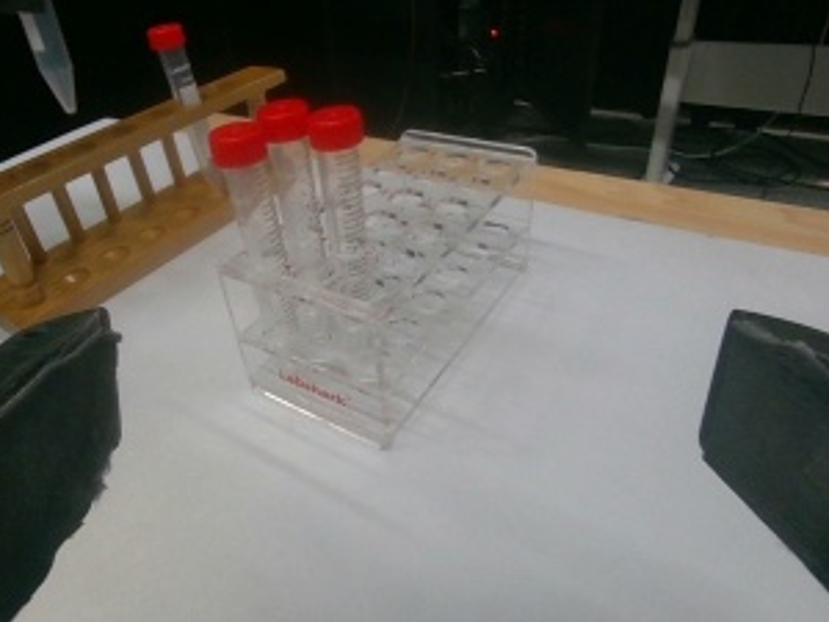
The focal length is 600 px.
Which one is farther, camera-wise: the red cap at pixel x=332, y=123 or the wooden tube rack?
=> wooden tube rack
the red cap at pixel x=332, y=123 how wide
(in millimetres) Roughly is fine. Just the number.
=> 20
